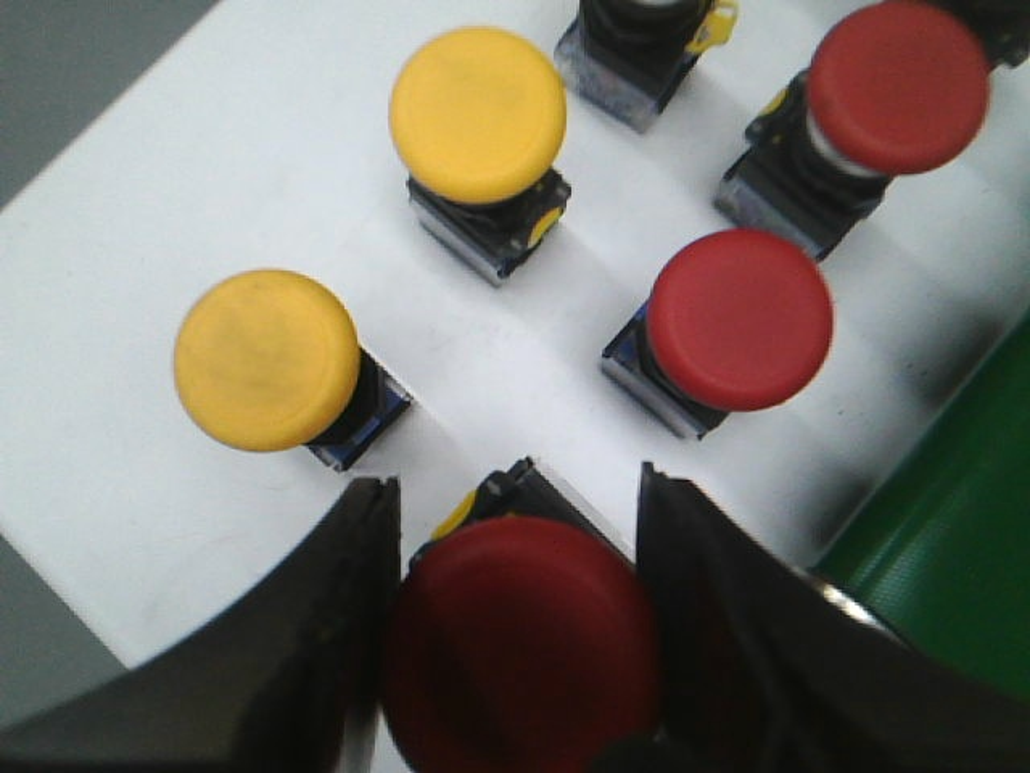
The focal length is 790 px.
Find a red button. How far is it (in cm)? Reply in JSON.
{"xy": [737, 310], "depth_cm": 16.2}
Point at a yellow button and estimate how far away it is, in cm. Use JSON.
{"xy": [477, 103], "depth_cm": 16.9}
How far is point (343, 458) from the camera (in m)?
0.21
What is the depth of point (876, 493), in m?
0.17
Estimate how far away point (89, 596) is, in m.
0.23
